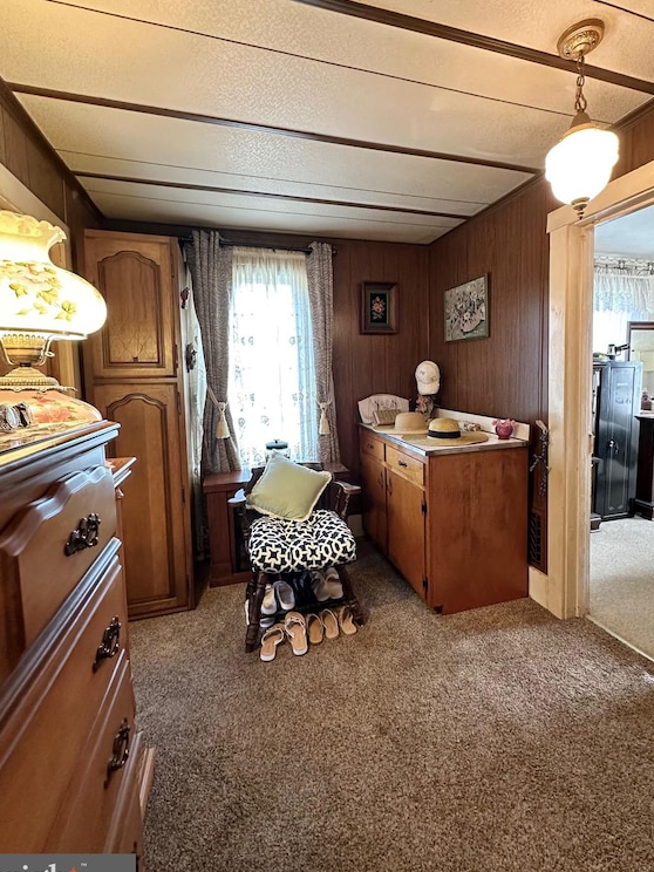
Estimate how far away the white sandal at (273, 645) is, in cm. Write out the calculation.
Edges: (280, 625), (261, 661)
Real size ≈ 20.0 cm
Apparent size = √((280 - 261)² + (661 - 625)²) = 41 px
Focal length ≈ 400 px
Distance from the camera = focal length × real size / apparent size = 400 × 20.0 / 41 = 195.1 cm
